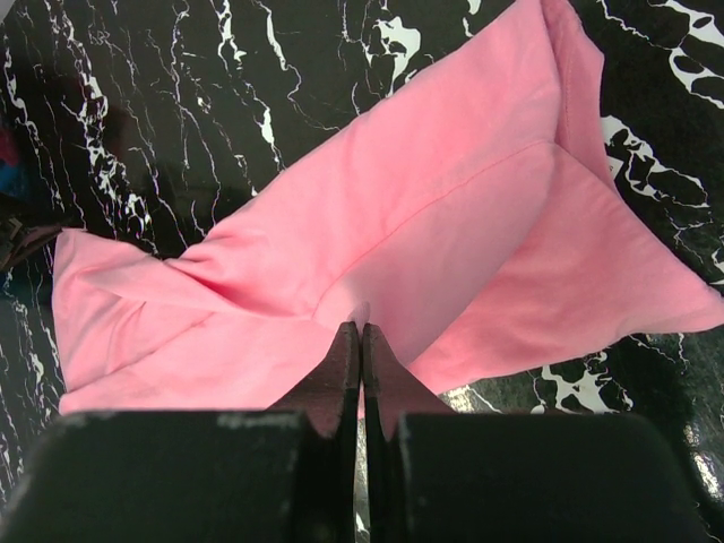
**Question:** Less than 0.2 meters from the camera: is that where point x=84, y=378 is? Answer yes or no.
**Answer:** No.

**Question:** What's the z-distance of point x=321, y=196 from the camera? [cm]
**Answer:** 31.8 centimeters.

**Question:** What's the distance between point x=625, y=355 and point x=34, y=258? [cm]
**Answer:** 65.4 centimeters.

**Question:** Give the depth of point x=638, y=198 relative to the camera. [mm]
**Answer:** 236 millimeters.

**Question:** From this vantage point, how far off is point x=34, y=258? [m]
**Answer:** 0.561 meters.

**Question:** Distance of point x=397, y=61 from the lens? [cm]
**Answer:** 29.7 centimeters.

